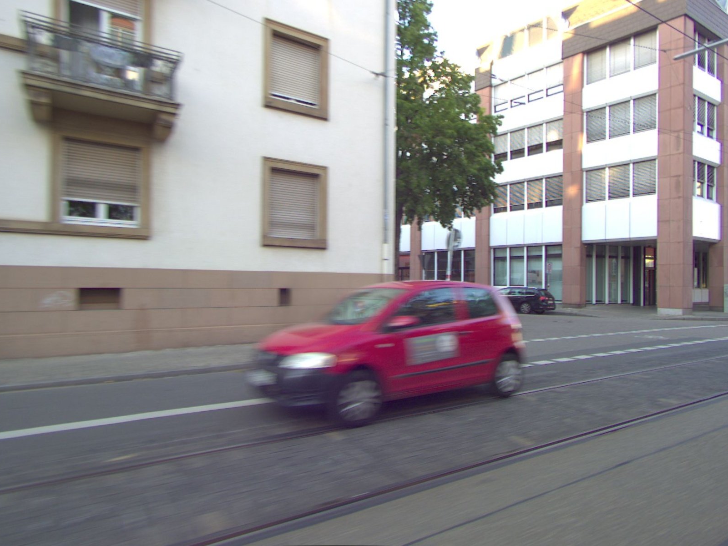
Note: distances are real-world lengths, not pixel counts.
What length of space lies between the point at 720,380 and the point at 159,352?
373 inches

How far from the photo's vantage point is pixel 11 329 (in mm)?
7857

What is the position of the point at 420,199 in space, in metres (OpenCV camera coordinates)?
(2.11, -2.68, 17.19)

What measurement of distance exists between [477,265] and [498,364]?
26.6 metres

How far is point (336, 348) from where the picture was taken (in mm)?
4985

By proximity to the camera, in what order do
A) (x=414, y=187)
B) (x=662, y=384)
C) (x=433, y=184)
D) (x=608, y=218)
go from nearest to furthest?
(x=662, y=384) → (x=414, y=187) → (x=433, y=184) → (x=608, y=218)

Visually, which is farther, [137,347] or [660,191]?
[660,191]

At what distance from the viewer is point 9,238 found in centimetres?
782

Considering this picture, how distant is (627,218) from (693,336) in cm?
1425

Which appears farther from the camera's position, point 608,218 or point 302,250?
point 608,218

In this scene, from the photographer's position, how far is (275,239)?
10694 mm

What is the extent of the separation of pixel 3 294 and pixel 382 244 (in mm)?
8535

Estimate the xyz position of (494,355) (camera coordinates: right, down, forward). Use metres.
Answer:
(1.69, 1.04, 5.92)

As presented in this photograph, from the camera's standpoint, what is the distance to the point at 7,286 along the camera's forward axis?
782 centimetres

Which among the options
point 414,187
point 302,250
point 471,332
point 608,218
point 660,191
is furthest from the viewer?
point 608,218

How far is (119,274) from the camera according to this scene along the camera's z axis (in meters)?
8.84

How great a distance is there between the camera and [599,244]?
29.1m

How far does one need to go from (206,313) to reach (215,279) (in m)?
0.78

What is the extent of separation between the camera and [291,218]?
1123 centimetres

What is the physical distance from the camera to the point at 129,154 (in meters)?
9.16

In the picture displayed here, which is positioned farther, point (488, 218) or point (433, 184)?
point (488, 218)

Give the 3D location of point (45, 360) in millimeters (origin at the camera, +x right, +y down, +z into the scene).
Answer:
(-5623, 1482, 7596)

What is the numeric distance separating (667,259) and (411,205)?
15113mm
